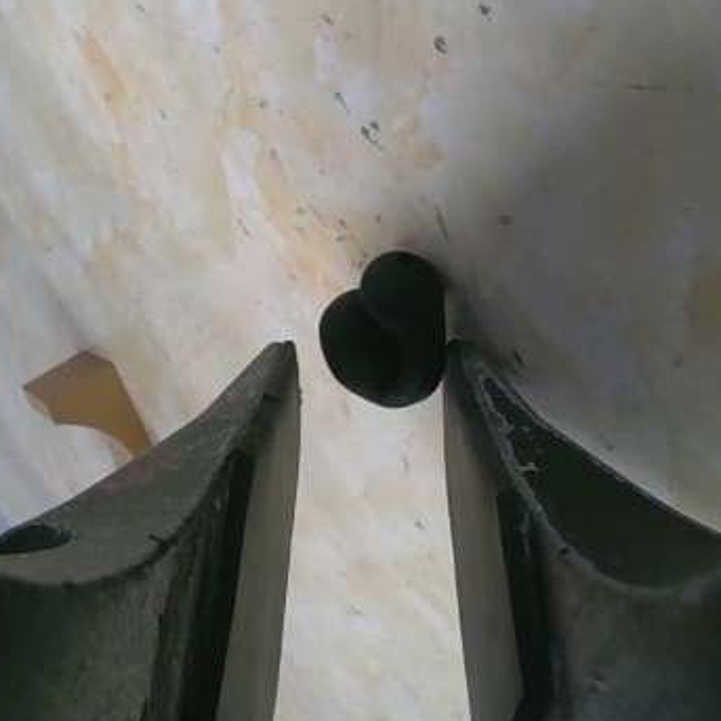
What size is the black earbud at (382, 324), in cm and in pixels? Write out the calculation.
True size ≈ 2.5 cm
Endpoints: (382, 255), (382, 404)
Size in the image = 404 − 255 = 149 px
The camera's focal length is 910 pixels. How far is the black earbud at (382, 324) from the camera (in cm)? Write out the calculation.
Depth = focal length × true size / size in the image = 910 × 2.5 / 149 = 15.3 cm
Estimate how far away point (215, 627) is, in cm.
7.1
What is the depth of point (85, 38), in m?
0.200
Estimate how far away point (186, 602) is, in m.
0.063
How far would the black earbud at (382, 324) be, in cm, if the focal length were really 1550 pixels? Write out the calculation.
Depth = focal length × true size / size in the image = 1550 × 2.5 / 149 = 26.0 cm
